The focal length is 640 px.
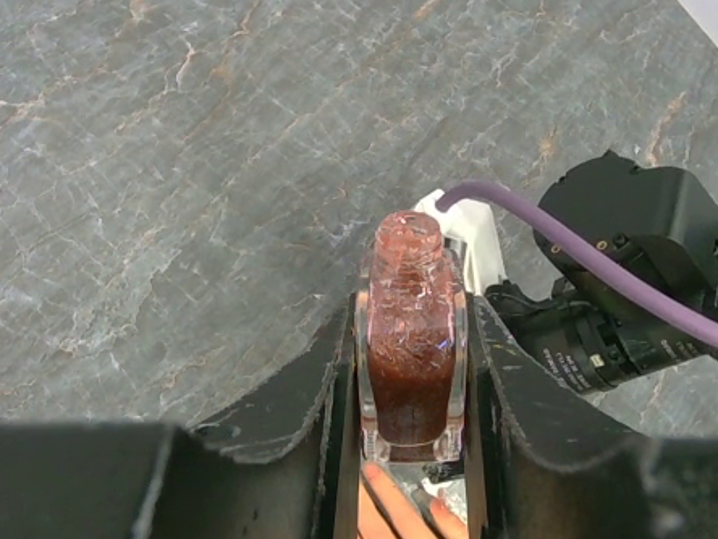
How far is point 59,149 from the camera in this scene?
46.8 cm

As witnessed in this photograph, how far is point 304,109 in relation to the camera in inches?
20.27

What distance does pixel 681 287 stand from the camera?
0.251 m

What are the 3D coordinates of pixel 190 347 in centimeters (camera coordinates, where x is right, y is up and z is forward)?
(-11.3, -5.2, 44.6)

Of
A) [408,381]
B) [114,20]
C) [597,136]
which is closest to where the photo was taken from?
[408,381]

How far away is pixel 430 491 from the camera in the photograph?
446mm

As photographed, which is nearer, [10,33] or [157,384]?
[157,384]

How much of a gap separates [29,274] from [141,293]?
0.232ft

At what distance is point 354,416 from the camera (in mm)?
112

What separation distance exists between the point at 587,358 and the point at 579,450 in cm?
26.4

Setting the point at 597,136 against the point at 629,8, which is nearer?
the point at 597,136

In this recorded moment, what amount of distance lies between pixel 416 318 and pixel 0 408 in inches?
15.17

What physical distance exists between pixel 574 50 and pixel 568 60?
0.052 ft

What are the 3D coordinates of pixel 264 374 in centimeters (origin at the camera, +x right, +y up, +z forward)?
(-6.4, -7.2, 45.0)

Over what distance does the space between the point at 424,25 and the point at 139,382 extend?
0.381 metres

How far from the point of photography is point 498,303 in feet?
1.141

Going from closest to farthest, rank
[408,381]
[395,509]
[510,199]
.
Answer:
[408,381], [510,199], [395,509]

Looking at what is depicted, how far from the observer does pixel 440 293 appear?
118mm

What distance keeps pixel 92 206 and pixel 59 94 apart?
3.64 inches

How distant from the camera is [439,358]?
0.114m

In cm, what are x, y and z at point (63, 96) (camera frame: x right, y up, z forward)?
(-21.6, 12.8, 48.0)

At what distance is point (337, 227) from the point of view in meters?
0.490

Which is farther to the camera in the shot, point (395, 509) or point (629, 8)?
point (629, 8)
